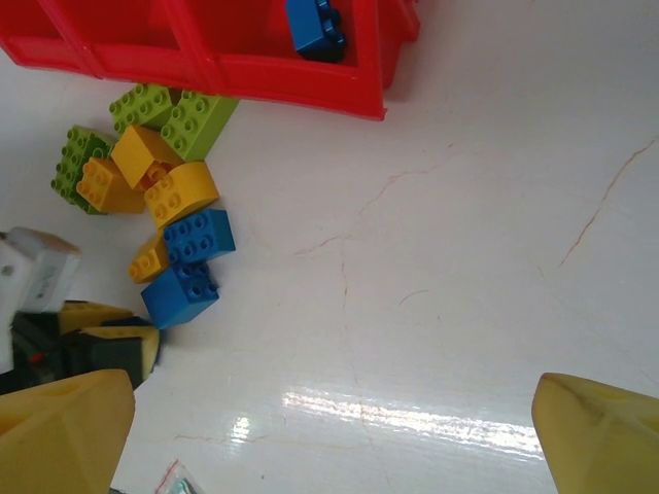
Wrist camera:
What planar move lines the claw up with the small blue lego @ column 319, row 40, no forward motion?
0.8 centimetres left, 7.4 centimetres up
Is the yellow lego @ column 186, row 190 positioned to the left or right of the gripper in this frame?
left
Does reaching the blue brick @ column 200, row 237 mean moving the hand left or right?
left
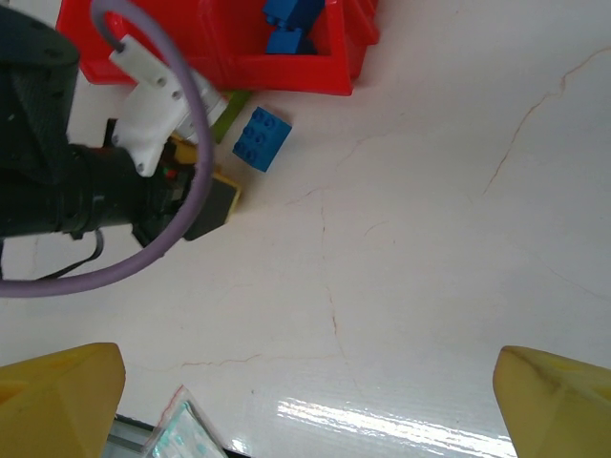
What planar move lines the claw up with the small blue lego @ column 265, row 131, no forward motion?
3.7 centimetres left, 0.1 centimetres up
